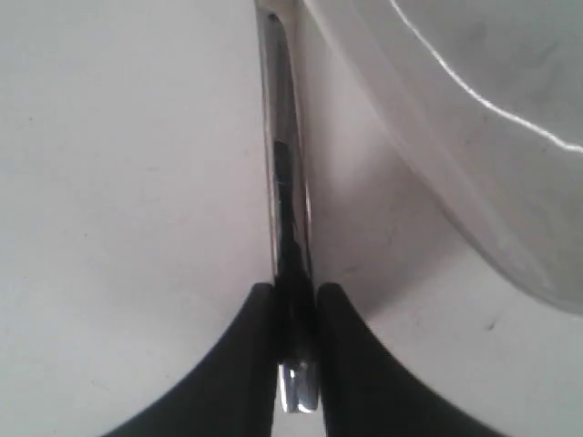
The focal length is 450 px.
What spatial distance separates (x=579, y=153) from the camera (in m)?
0.121

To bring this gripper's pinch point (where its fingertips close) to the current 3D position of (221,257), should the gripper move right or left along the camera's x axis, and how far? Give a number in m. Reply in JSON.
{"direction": "left", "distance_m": 0.020}

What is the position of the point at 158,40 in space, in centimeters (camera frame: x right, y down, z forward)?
(-3.3, -4.0, 11.3)

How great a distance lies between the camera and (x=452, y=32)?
115mm

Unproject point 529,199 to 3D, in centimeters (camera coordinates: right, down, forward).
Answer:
(6.4, 0.0, 12.1)

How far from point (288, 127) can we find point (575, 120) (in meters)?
0.076

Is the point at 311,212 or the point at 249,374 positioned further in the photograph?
the point at 311,212

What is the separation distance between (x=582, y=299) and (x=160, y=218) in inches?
4.64

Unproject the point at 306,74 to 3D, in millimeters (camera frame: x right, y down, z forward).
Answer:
(4, -32, 116)

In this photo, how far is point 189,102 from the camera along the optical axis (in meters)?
0.115

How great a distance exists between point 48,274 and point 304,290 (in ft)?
0.215

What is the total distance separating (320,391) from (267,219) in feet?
0.144

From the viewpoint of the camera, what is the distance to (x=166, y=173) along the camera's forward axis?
11.6 centimetres

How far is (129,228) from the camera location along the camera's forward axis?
0.381ft

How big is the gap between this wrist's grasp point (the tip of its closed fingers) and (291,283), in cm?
1.1

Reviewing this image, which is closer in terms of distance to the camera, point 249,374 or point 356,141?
point 249,374

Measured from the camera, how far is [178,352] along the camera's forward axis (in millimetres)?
119

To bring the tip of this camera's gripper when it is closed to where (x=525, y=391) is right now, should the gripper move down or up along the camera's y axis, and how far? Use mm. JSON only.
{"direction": "down", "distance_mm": 22}

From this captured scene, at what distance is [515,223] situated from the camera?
122 mm

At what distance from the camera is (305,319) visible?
0.378 feet

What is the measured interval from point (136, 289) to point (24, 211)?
0.034m

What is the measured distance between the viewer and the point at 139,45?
113 mm

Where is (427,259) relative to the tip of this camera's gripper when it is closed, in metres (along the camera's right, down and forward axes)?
(0.036, -0.015, 0.003)

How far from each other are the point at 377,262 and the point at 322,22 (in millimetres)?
64

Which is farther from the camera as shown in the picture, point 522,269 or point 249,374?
point 522,269
